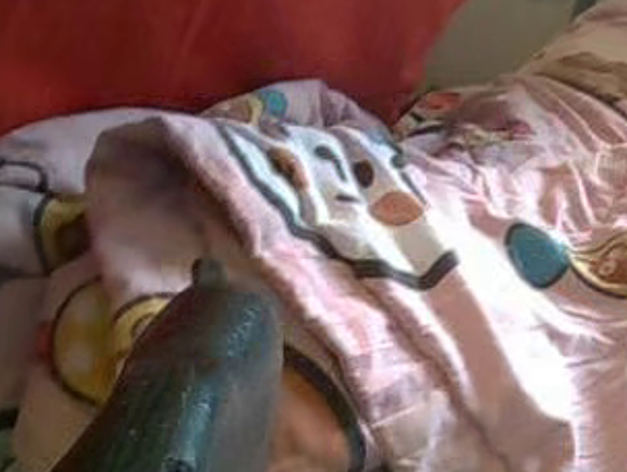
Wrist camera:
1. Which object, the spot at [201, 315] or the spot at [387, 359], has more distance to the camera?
spot at [387, 359]
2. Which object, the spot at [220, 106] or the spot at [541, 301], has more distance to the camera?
spot at [220, 106]
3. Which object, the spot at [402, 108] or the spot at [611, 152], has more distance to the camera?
spot at [402, 108]
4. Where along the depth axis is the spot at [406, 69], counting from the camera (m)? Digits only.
0.872
